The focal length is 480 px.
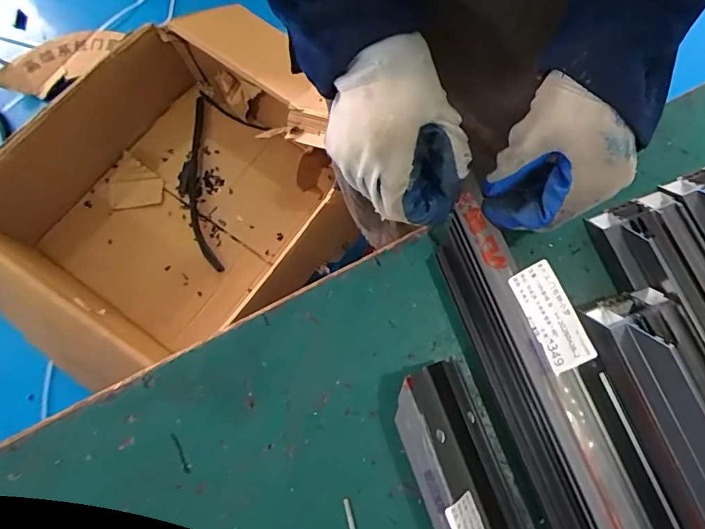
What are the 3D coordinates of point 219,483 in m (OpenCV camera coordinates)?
(-0.094, 0.160, 0.375)

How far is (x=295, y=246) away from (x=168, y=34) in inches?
25.99

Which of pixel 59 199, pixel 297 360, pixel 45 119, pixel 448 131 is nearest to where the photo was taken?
pixel 448 131

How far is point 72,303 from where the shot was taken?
1.069 meters

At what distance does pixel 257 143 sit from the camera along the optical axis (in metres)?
1.328

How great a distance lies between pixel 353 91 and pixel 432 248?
159 millimetres

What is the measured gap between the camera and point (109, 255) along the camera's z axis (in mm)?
1253

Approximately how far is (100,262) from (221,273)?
293mm

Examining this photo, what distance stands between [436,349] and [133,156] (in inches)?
47.32

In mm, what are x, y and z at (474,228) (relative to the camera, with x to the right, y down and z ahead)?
(88, -26, 327)

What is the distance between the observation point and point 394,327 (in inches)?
15.42

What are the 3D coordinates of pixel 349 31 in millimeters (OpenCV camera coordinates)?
(-1, -136, 273)

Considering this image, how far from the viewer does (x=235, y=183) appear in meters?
1.303

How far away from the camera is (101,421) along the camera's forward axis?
15.43 inches

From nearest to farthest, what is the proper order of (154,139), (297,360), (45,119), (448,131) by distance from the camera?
(448,131)
(297,360)
(45,119)
(154,139)

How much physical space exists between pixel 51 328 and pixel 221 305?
0.327 metres

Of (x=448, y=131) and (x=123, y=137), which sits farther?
(x=123, y=137)

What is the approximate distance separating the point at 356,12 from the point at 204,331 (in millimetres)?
1028

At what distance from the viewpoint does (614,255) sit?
1.218 feet

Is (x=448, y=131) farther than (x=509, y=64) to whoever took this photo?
No

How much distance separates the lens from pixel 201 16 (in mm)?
1269

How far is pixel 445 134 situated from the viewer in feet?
0.950

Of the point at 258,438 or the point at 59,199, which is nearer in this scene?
the point at 258,438
